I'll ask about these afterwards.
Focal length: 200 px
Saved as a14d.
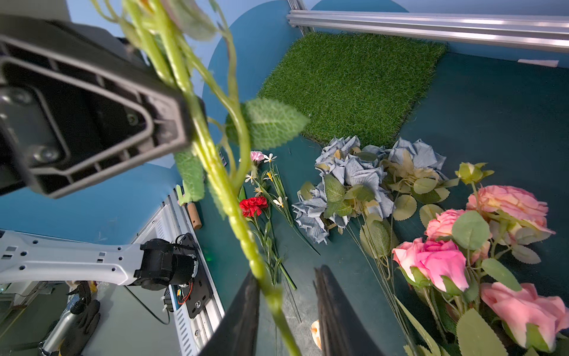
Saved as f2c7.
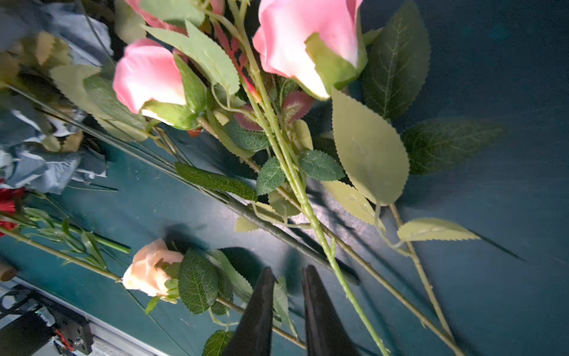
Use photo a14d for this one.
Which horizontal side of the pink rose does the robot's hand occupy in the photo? Left
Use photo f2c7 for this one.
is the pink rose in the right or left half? Left
